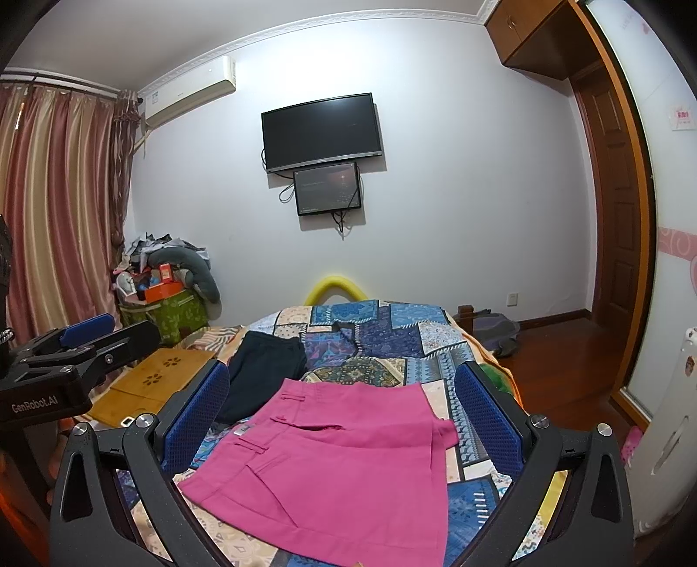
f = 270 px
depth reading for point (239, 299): 1.86 metres
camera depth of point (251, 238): 1.74 metres
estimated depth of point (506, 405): 0.07 metres
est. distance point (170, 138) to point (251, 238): 1.18 metres
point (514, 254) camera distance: 1.58 metres
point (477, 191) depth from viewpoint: 1.50 metres
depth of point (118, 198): 1.56 metres
